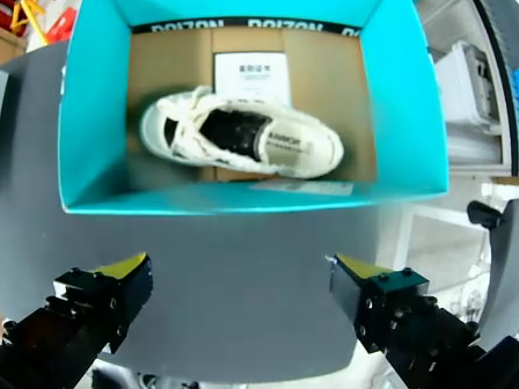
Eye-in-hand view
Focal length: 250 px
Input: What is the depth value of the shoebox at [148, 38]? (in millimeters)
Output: 335
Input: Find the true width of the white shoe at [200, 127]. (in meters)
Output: 0.079
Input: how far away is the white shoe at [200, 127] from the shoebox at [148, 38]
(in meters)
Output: 0.202
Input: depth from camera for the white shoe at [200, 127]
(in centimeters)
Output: 28.3
